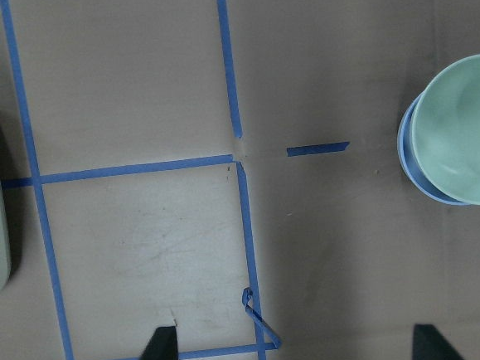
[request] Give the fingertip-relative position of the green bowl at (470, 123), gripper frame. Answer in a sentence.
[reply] The gripper-frame move from the fingertips to the green bowl at (470, 123) is 21.8 cm to the right, 10.5 cm up and 28.6 cm forward.
